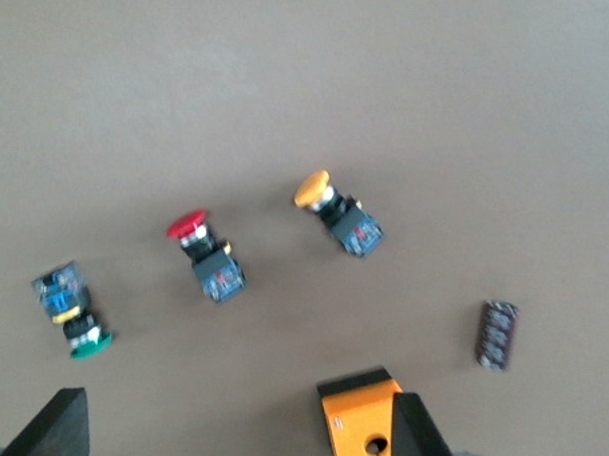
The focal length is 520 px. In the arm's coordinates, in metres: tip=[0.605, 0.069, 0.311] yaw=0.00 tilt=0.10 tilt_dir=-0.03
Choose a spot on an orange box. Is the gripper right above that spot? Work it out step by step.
Orange box: pixel (356, 432)
Spot straight below the gripper: (229, 245)
Offset right in the picture ≈ 0.105 m
Offset up in the picture ≈ -0.165 m
Picture right, in the arm's axes = (cos(yaw), sin(yaw)) = (cos(0.00), sin(0.00)) = (1.000, 0.000)
Picture up, in the arm's axes = (-sin(yaw), cos(yaw)) = (0.000, 1.000)
Move = offset right * picture right + offset up * picture up = 0.105 * (1.000, 0.000) + (-0.165) * (0.000, 1.000) = (0.105, -0.165) m
New position = tip + move = (0.605, 0.069) + (0.105, -0.165) = (0.710, -0.096) m
Distance to move = sqrt(0.105^2 + (-0.165)^2) = 0.196 m
Lined up (within 0.02 m)? 0.196 >= 0.02, so no
